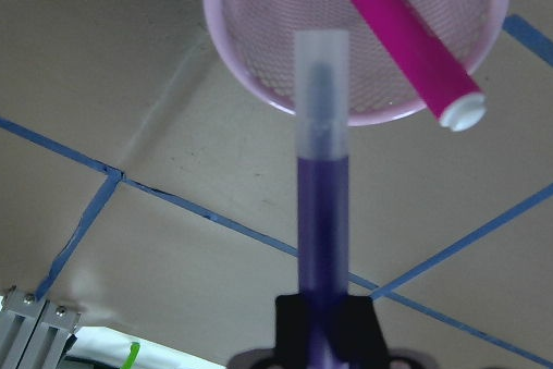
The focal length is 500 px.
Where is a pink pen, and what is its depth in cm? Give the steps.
Location: (385, 9)
Endpoints: (373, 32), (410, 3)
Apparent span = sqrt((410 - 373)^2 + (32 - 3)^2) = 47 px
Real span ≈ 1.5 cm
Depth = focal length * real span / apparent span = 500 * 1.5 / 47 = 16.0 cm
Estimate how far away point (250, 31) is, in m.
0.181
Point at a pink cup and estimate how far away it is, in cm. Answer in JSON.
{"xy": [224, 41], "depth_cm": 16.3}
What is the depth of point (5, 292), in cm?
48.2
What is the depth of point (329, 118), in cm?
14.1
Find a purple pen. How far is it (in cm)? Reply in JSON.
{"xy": [322, 238], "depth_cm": 14.4}
